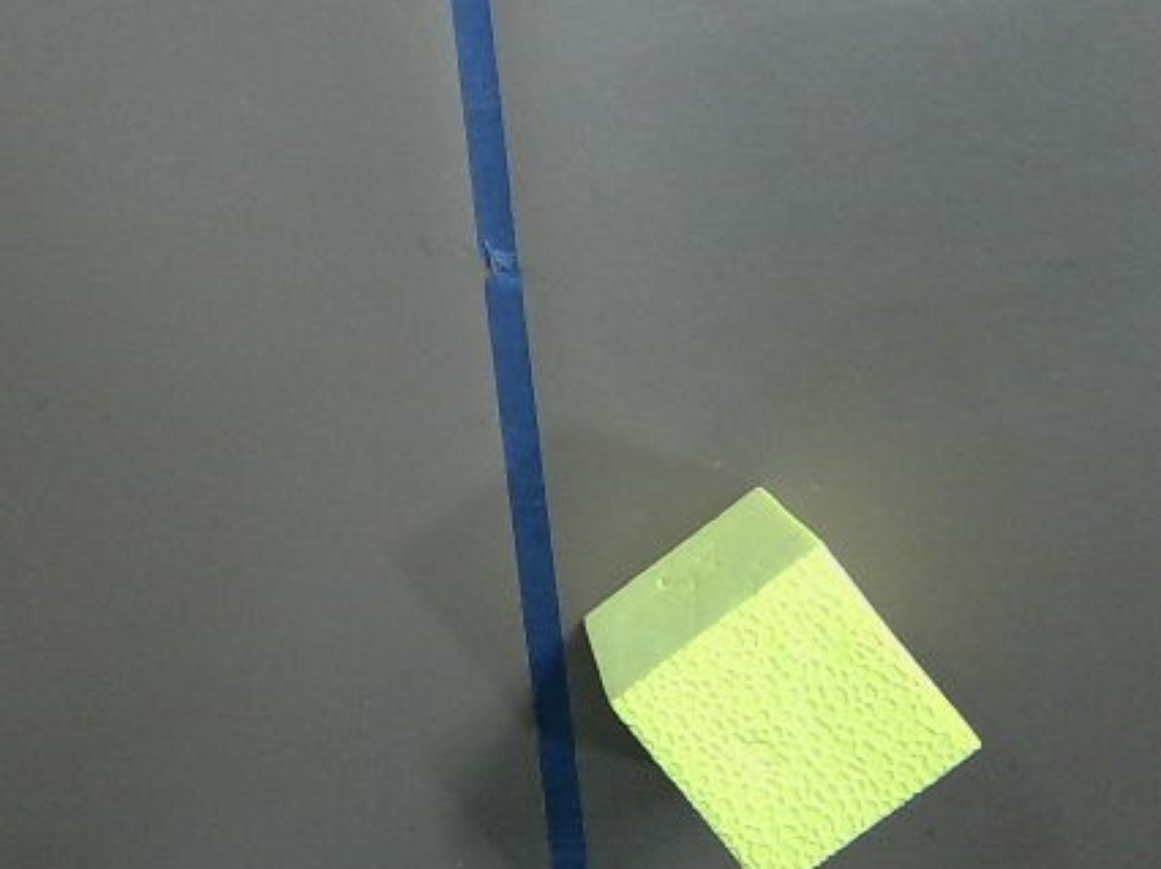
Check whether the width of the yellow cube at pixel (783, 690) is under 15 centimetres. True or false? true
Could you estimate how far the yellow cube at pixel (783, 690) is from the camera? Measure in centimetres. 27.9 centimetres
